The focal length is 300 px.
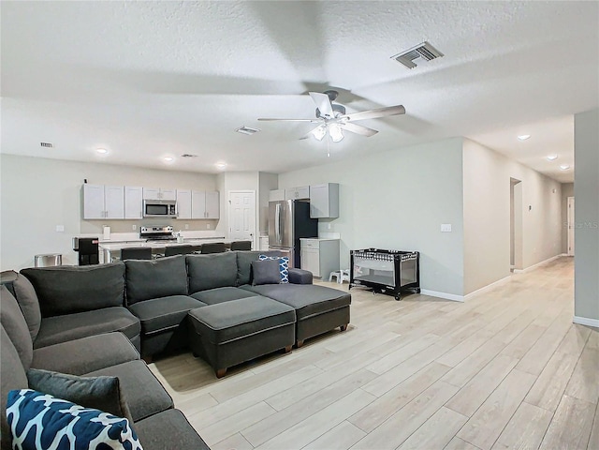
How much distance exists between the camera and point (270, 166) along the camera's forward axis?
7.20 meters

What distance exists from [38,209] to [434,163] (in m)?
7.48

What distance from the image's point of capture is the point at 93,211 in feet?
21.0

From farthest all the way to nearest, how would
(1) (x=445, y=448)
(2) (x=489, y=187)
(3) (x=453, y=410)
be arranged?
1. (2) (x=489, y=187)
2. (3) (x=453, y=410)
3. (1) (x=445, y=448)

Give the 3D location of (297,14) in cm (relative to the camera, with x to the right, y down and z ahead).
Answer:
(-1, -133, 193)

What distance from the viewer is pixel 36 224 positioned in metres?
5.97

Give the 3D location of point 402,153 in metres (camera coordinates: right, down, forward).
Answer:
(1.87, -1.29, 5.48)

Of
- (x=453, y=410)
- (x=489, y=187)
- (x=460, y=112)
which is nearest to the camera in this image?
(x=453, y=410)

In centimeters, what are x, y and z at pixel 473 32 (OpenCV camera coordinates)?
(122, -135, 213)

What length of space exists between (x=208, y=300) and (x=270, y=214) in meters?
4.31

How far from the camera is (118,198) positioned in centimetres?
668

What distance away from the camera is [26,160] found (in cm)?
588

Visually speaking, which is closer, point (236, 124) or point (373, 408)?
point (373, 408)

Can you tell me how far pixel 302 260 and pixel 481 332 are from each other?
3954 mm

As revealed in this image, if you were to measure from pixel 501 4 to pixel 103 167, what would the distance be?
7.34 meters

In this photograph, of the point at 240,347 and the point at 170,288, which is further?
the point at 170,288

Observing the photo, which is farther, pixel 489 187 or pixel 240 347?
pixel 489 187

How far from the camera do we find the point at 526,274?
700cm

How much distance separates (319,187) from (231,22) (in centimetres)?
486

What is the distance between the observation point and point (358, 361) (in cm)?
281

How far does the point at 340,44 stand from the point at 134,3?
4.47ft

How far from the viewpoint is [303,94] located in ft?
10.1

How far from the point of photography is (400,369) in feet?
8.73
